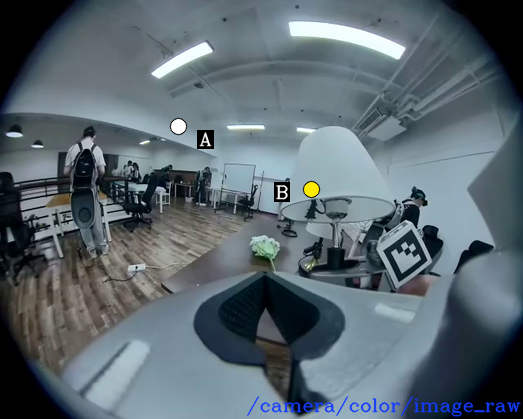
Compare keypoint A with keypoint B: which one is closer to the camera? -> Keypoint B.
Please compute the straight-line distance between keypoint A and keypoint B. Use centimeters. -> 445 cm.
